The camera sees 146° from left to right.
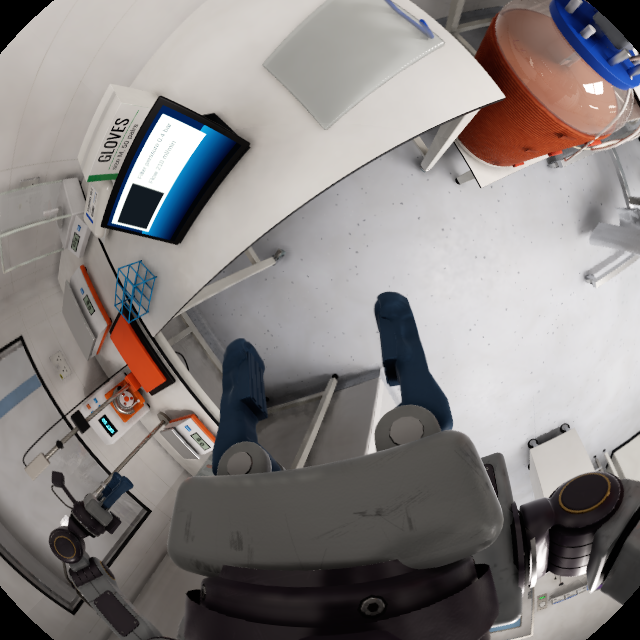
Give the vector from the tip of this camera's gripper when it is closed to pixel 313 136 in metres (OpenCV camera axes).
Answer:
(-0.009, -0.321, 0.227)

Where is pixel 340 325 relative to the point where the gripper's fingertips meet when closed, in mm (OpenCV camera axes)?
(127, 26, 1396)

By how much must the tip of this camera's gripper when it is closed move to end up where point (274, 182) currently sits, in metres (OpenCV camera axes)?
(-0.080, -0.256, 0.280)

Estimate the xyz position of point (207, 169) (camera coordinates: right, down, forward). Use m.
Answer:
(-0.213, -0.285, 0.382)

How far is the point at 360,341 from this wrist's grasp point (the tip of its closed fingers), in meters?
1.429

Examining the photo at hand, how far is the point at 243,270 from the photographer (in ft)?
3.517

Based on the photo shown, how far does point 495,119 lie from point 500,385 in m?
1.578

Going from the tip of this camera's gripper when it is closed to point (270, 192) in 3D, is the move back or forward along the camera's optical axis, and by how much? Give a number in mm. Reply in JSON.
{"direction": "forward", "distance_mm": 290}

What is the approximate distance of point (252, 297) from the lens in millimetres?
1620

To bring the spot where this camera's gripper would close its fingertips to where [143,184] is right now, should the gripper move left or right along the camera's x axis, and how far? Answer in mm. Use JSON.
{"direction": "left", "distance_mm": 326}

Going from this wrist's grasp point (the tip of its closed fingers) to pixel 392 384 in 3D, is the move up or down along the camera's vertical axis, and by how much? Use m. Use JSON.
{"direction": "down", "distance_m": 0.018}

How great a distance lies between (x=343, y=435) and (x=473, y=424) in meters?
1.122

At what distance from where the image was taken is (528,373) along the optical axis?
1255 mm

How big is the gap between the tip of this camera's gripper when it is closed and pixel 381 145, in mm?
369

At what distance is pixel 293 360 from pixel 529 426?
1.991 meters

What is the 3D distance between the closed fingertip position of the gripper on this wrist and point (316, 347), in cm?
152.2

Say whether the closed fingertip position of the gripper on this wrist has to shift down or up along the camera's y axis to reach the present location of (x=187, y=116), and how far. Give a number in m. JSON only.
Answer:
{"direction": "up", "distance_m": 0.337}

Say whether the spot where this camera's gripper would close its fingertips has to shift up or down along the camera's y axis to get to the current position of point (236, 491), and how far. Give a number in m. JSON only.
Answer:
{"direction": "down", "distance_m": 0.030}

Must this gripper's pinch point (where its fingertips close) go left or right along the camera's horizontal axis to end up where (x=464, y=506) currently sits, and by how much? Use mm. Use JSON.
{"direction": "right", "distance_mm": 26}

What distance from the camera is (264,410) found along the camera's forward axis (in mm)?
97
